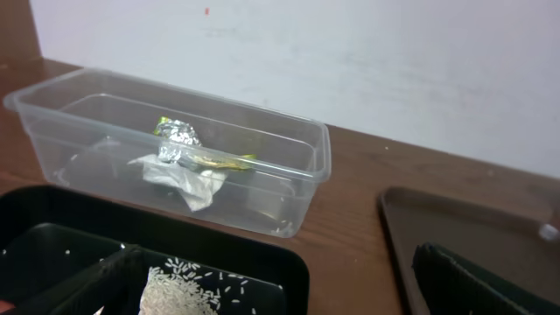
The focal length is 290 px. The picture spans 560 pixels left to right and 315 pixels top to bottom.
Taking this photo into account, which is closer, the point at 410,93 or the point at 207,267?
the point at 207,267

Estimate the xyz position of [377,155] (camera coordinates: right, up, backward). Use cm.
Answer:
(18.3, 0.6, -54.4)

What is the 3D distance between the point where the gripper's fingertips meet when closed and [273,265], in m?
0.179

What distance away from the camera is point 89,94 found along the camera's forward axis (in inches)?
14.15

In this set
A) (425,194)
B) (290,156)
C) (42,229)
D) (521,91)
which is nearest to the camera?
(42,229)

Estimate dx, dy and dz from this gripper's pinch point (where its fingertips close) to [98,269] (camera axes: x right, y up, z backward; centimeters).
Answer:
(-4.6, 0.5, 2.3)

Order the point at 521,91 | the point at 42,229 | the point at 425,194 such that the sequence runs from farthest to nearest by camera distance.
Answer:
the point at 521,91, the point at 425,194, the point at 42,229

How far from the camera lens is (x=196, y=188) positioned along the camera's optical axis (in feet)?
0.978

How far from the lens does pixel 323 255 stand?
1.030 feet

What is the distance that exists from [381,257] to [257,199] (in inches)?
6.35

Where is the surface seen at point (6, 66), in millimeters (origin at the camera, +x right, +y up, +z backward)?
(-523, 174, -535)

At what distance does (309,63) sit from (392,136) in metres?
0.241

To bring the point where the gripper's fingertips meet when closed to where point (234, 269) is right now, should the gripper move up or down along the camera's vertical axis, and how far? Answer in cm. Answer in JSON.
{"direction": "down", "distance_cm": 7.2}

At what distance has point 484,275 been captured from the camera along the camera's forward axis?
0.068m

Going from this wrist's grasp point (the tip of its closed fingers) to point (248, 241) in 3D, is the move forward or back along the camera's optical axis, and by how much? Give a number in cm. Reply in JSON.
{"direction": "forward", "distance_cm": 16.2}

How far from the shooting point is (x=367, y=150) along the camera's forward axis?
21.90 inches

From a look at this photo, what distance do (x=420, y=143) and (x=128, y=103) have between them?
56.7 cm

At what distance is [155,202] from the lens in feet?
1.027

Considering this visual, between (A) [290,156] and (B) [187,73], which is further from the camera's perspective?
(B) [187,73]

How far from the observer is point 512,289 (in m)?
0.062

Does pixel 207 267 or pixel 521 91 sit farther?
pixel 521 91

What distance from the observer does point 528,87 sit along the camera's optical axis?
539 millimetres

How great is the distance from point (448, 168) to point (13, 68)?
0.864 meters

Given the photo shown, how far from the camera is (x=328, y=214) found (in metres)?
0.373

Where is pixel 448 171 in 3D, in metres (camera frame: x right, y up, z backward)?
(0.324, -0.027, -0.549)

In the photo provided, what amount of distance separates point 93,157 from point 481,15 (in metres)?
0.625

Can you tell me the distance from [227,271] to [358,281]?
13.5cm
